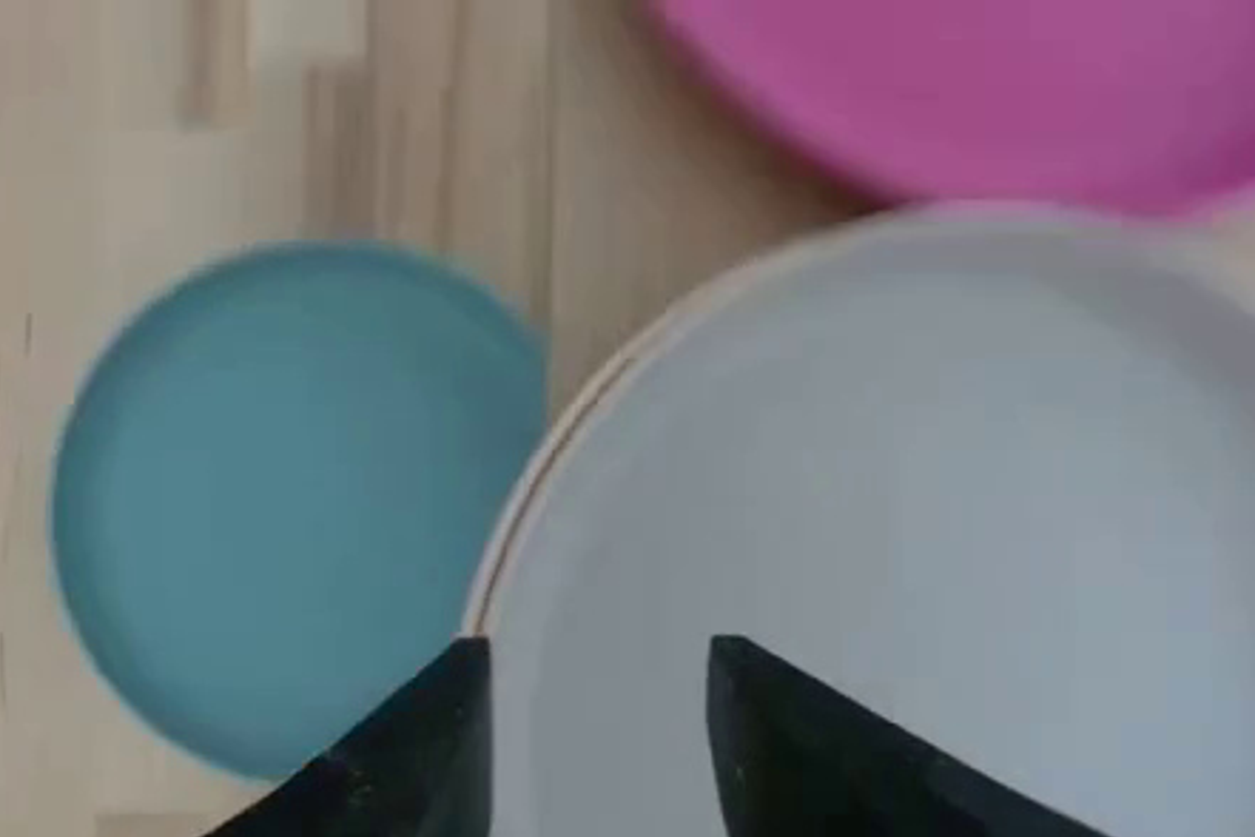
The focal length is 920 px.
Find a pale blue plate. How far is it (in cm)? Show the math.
Pixel: (288, 493)
Edge pixels: (168, 739), (382, 246)
Span in the image = √((382 - 168)² + (739 - 246)²) = 537 px
Physical span ≈ 19.2 cm
Depth = focal length · physical span / span in the image = 920 · 19.2 / 537 = 32.9 cm
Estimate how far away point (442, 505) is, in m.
0.339
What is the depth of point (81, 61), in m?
0.327
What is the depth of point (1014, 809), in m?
0.066
